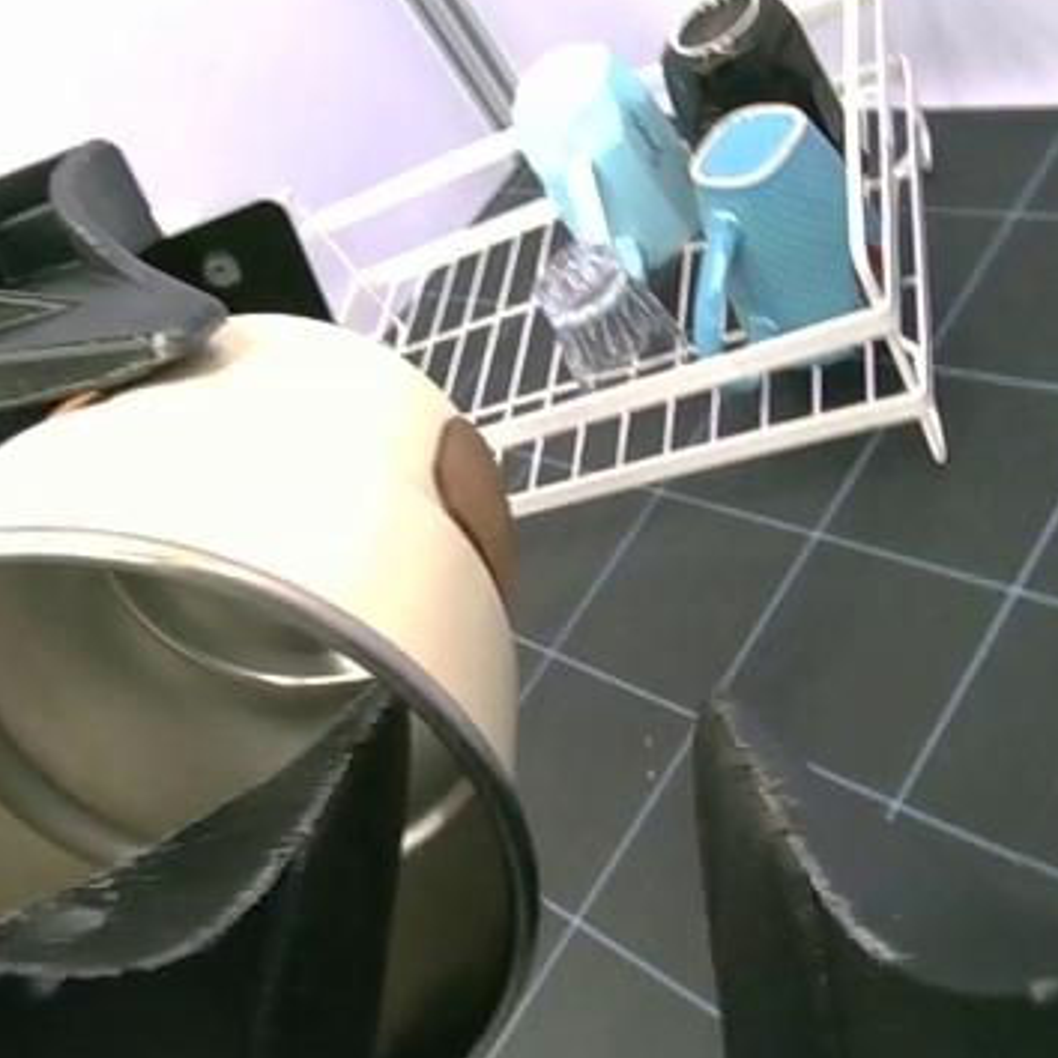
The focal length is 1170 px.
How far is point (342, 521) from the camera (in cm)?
11.7
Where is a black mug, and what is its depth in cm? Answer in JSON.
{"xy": [736, 55], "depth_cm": 56.1}
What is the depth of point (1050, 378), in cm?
55.4
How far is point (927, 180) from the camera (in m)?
0.674
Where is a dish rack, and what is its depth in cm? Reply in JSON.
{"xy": [452, 297], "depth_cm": 84.5}
